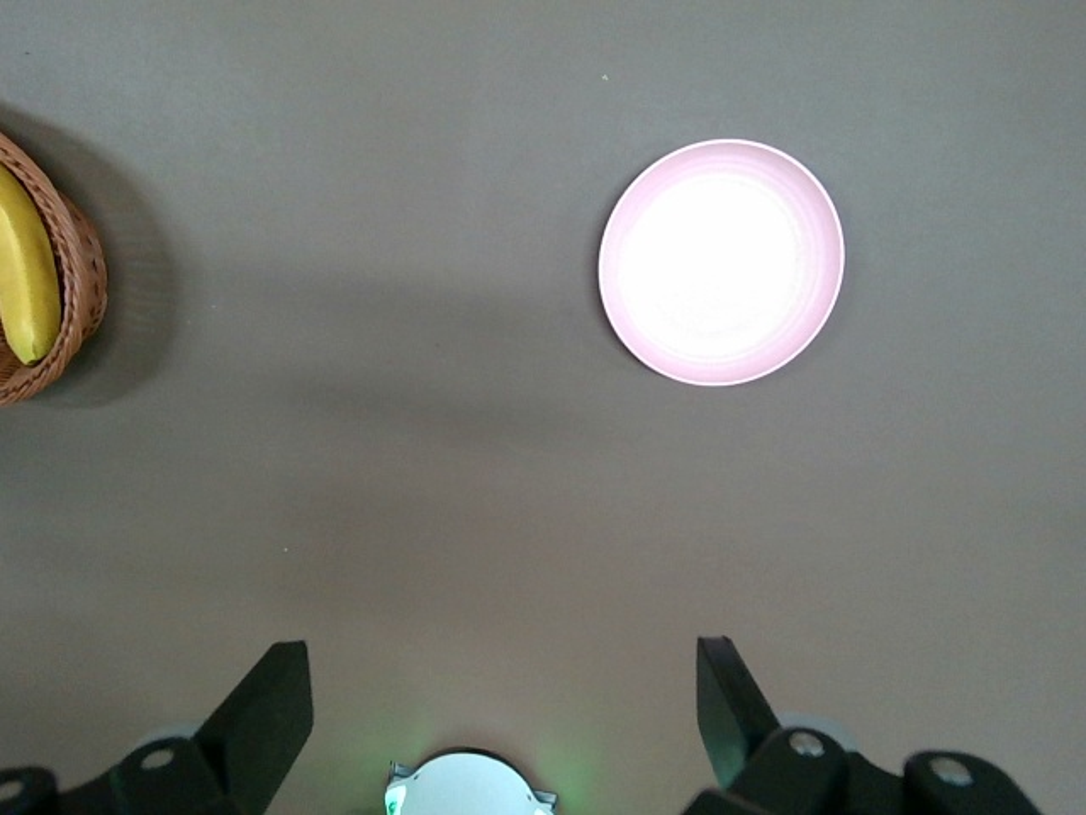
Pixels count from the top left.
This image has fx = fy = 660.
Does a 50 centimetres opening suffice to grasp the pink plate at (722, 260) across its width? yep
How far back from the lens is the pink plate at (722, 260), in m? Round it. 0.55 metres
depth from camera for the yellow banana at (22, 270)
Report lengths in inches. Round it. 21 inches
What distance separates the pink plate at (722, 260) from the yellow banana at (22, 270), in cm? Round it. 58 centimetres
